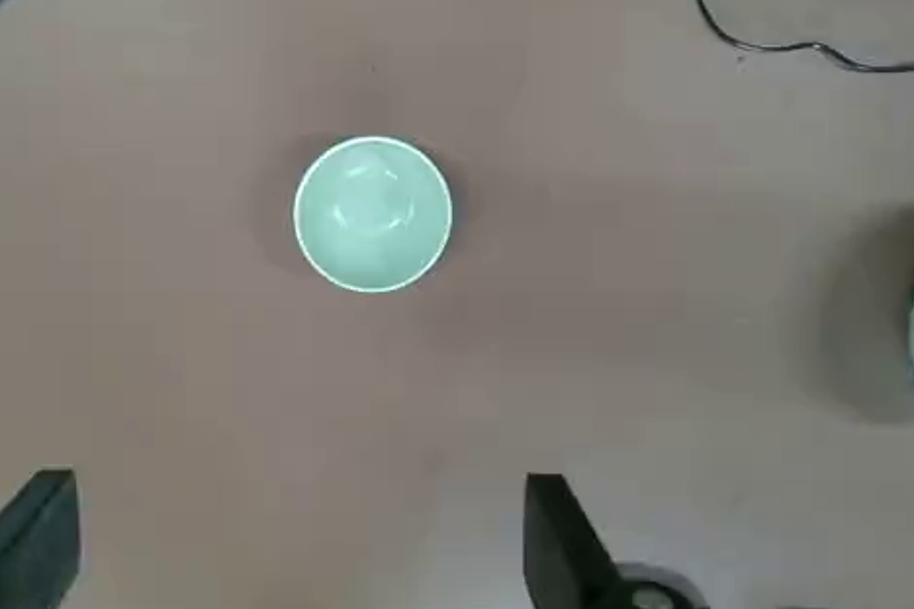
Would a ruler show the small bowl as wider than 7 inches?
nope
